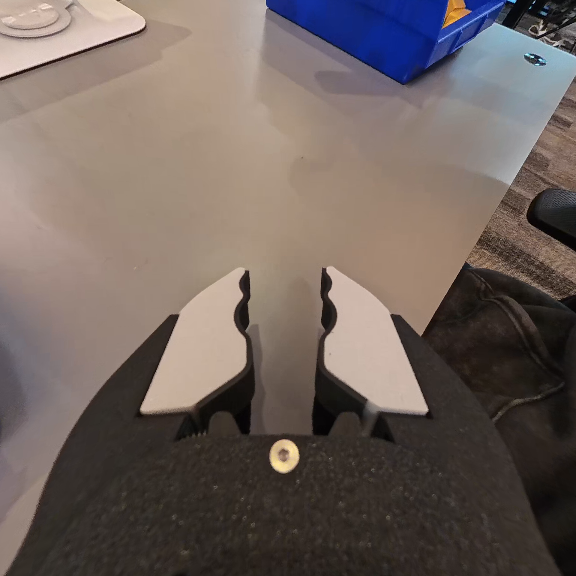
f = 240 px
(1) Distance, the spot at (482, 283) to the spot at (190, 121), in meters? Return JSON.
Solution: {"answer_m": 0.402}
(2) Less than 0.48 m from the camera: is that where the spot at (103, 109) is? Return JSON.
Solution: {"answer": true}
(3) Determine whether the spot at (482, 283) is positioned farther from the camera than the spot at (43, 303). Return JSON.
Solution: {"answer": true}
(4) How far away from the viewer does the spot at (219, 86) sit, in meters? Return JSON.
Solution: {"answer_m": 0.288}
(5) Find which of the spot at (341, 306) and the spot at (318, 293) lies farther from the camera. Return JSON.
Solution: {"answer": "spot at (318, 293)"}
